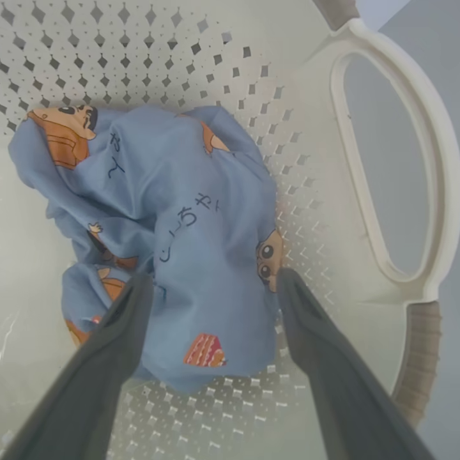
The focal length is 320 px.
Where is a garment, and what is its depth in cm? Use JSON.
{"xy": [151, 177], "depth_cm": 14.0}
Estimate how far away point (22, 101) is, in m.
0.17
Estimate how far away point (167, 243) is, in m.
0.13
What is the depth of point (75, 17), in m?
0.13
